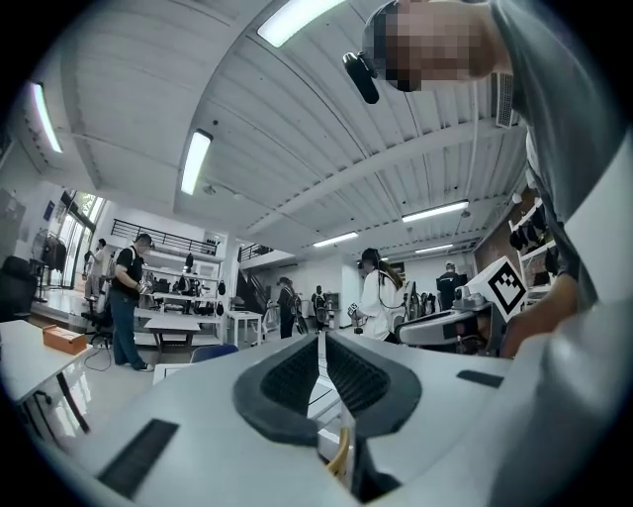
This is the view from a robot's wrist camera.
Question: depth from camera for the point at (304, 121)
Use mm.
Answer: 1245 mm

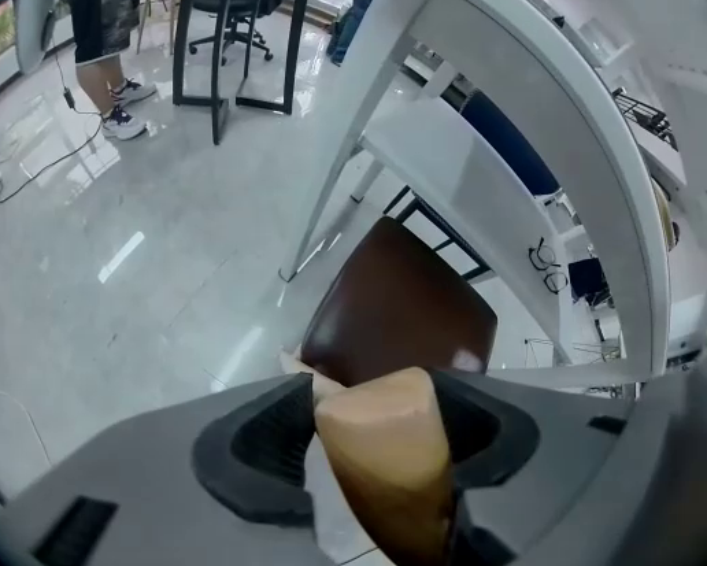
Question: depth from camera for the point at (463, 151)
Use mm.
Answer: 347 mm

